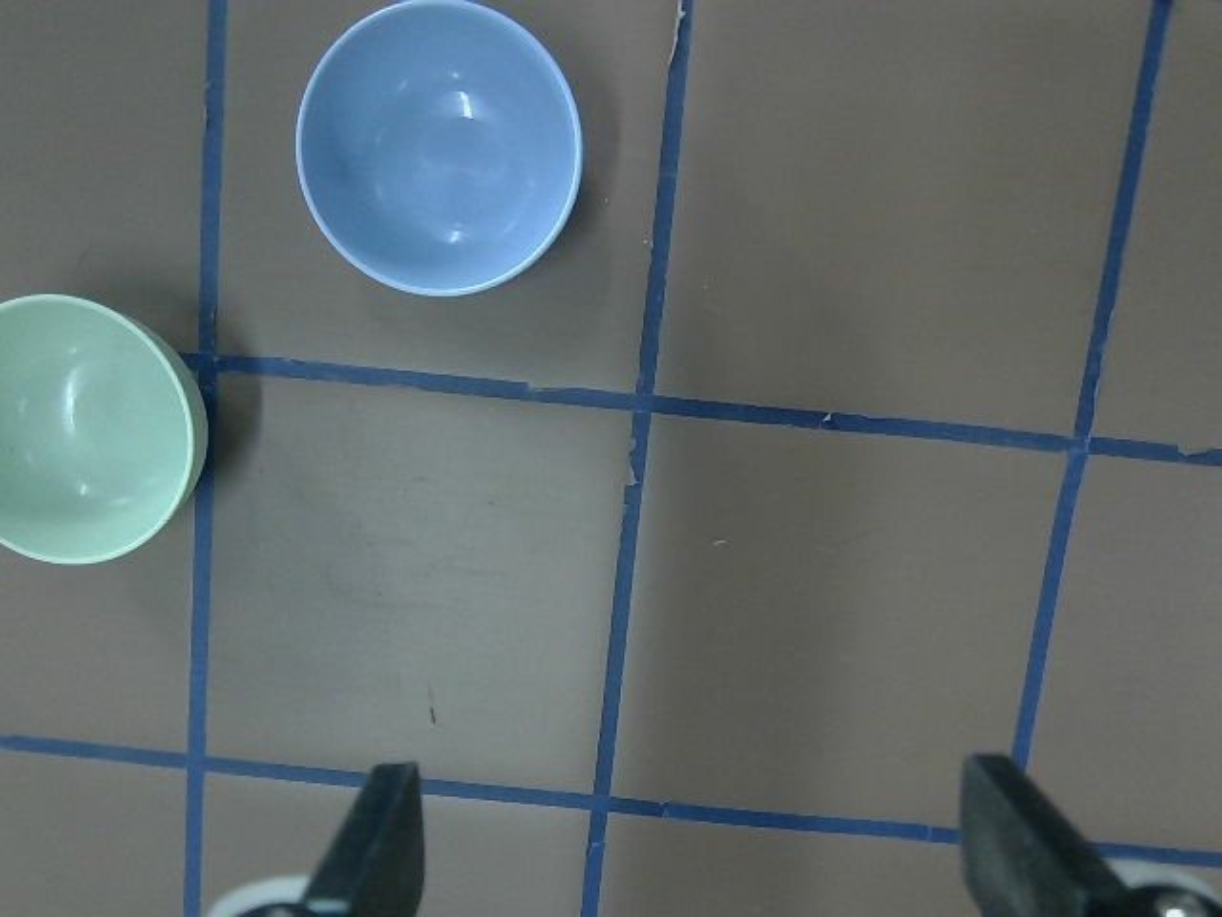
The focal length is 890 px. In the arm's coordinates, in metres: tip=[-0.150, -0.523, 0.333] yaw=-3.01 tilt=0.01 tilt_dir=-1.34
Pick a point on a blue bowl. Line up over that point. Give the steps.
Blue bowl: pixel (440, 128)
Spot straight below the gripper: (643, 502)
Error right in the picture ≈ -0.102 m
Error up in the picture ≈ 0.199 m
Picture right, in the arm's axes = (cos(yaw), sin(yaw)) = (cos(-3.01), sin(-3.01)) = (-0.991, -0.131)
Picture up, in the arm's axes = (-sin(yaw), cos(yaw)) = (0.131, -0.991)
Move = error right × picture right + error up × picture up = -0.102 × (-0.991, -0.131) + 0.199 × (0.131, -0.991) = (0.127, -0.184) m
Target = tip + move = (-0.150, -0.523) + (0.127, -0.184) = (-0.023, -0.707) m
Distance to move = √(0.127² + (-0.184)²) = 0.224 m
Lined up before the move (within 0.02 m)? 0.224 ≥ 0.02, so no
